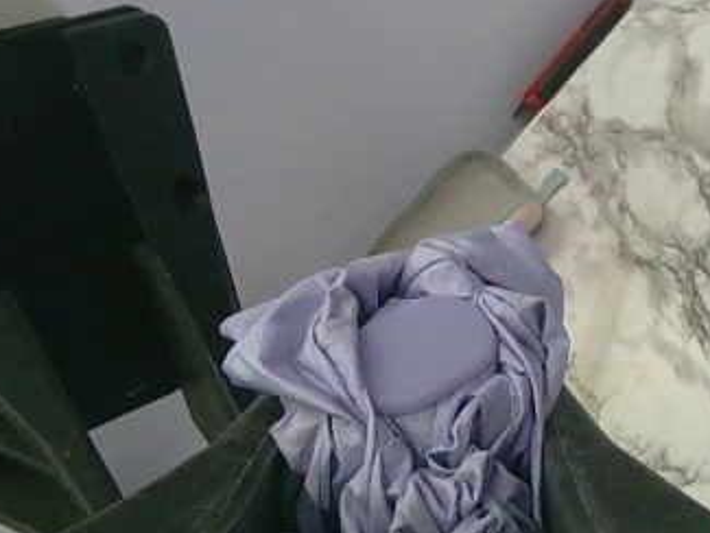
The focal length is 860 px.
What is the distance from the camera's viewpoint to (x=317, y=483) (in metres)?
0.103

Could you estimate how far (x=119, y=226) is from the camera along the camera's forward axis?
0.216 m

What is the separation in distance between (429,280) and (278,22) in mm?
688

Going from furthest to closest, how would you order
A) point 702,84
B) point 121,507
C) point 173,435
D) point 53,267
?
point 173,435, point 702,84, point 53,267, point 121,507

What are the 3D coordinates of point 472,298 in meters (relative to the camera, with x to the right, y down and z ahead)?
(0.016, 0.004, 0.115)

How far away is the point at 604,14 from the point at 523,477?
0.783m

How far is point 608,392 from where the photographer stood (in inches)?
22.77

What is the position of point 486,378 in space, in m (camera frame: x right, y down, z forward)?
(0.017, 0.014, 0.108)

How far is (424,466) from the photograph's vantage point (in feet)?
0.339

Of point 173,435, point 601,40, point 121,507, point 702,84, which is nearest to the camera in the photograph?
point 121,507

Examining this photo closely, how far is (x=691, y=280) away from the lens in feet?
1.867

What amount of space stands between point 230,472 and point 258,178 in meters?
0.739

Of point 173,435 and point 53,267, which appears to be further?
point 173,435

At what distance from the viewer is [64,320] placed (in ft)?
0.708

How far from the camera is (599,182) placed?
693 mm

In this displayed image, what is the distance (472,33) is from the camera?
0.818m

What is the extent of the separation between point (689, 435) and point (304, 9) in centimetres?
48.8

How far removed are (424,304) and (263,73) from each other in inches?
27.49

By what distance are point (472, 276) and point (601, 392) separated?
1.638 feet

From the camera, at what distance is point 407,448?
0.339 ft

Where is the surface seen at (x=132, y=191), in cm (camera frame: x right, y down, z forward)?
(-4.9, -1.7, 19.9)

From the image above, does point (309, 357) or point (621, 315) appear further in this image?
point (621, 315)

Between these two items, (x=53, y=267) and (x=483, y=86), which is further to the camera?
(x=483, y=86)
